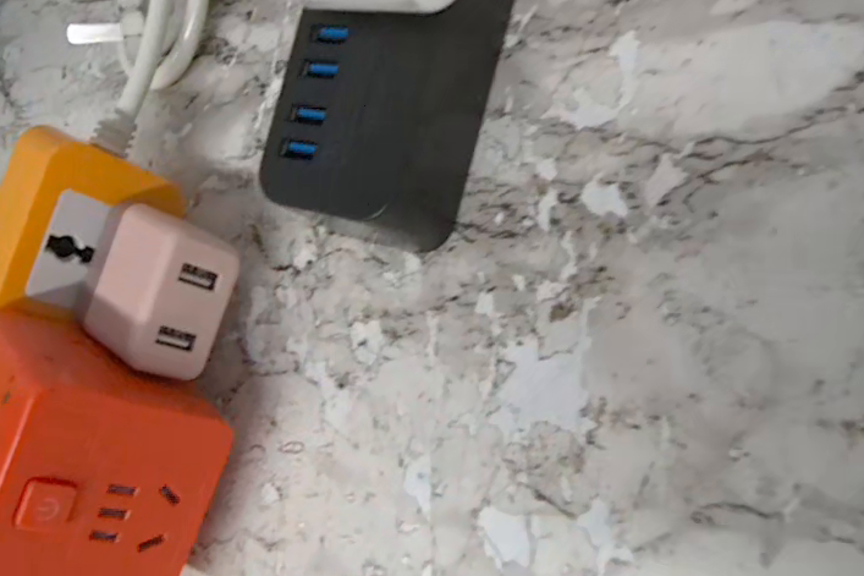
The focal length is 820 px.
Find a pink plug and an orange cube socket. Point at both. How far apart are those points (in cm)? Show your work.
Pink plug: pixel (169, 270), depth ≈ 23.4 cm
Orange cube socket: pixel (78, 464), depth ≈ 21.3 cm
Gap across the image ≈ 5.1 cm
Depth gap = 23.4 - 21.3 = 2.1 cm
Distance = √(gap across the image² + depth gap²) = √(5.1² + 2.1²) = 5.5 cm
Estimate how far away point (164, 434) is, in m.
0.225
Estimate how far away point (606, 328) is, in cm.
20.3
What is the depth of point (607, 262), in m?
0.206
